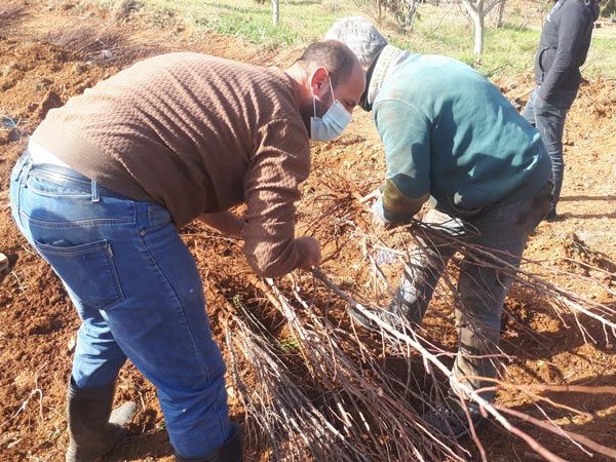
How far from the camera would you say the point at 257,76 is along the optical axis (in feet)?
4.78

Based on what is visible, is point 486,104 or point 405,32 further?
point 405,32

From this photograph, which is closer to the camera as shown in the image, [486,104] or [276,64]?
[486,104]

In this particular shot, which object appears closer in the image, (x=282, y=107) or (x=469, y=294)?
(x=282, y=107)

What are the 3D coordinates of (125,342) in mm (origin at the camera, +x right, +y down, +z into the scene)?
(-527, 323, 1546)

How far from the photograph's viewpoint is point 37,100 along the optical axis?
6.00 metres

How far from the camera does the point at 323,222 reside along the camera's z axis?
2774 mm

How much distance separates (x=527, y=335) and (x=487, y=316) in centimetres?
82

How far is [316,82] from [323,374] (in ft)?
3.86

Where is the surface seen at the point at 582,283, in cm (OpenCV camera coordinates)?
(166, 32, 312)

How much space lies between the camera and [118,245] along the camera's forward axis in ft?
4.57

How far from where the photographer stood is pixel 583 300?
6.20 ft

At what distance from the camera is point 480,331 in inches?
85.4

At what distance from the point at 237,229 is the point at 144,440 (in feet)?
3.40

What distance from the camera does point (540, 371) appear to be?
261 cm

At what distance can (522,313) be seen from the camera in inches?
116

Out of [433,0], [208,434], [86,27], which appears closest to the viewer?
[208,434]

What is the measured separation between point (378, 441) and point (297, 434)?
0.41 metres

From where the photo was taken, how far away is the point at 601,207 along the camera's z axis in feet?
14.3

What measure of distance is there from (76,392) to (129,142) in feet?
3.60

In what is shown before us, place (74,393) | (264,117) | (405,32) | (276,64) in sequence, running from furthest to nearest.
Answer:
(405,32) > (276,64) > (74,393) > (264,117)

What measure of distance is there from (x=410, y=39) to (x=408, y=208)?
10568mm

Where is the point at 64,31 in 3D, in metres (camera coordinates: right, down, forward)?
(-4.50, -3.69, 9.91)
